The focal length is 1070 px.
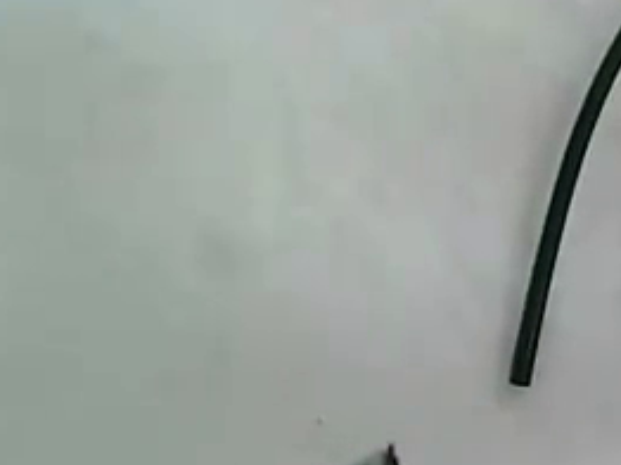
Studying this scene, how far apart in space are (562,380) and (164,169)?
0.273 feet

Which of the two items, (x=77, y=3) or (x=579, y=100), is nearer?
(x=579, y=100)

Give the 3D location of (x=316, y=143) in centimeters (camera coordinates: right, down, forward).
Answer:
(0.1, -1.6, 19.6)

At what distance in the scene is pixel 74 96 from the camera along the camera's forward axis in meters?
0.21

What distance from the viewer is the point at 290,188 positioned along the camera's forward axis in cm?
19.6

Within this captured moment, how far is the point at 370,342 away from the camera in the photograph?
7.23 inches

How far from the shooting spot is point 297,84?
0.658 feet

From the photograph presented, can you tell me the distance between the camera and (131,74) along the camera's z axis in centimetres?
21.1

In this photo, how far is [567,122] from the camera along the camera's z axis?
0.18 m

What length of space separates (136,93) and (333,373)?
0.07 metres

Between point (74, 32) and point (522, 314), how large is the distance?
10.4cm

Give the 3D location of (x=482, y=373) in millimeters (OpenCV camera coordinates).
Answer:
(29, 24, 176)

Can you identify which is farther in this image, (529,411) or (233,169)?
(233,169)

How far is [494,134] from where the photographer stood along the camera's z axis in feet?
0.61

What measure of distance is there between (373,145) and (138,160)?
1.76 inches

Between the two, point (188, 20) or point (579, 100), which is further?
point (188, 20)

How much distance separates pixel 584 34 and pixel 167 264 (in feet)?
0.28

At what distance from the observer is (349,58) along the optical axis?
0.20 meters

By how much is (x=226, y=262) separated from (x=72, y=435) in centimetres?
4.1

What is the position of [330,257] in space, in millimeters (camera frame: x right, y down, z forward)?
(4, 4, 190)

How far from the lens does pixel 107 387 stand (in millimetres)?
197
